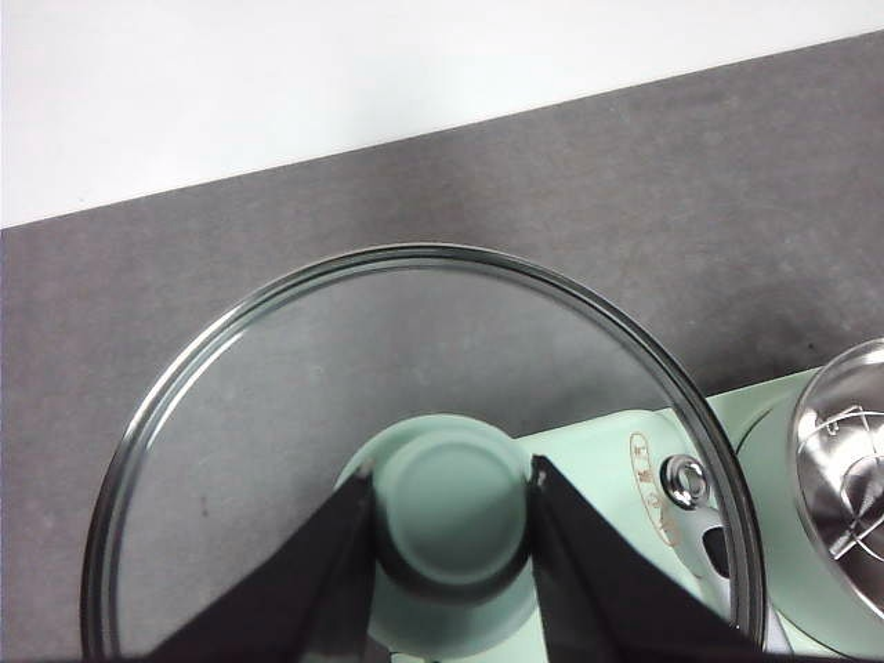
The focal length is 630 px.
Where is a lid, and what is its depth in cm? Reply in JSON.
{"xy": [439, 344], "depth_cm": 47.7}
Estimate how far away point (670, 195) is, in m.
0.535
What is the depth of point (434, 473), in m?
0.109
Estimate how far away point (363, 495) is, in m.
0.106
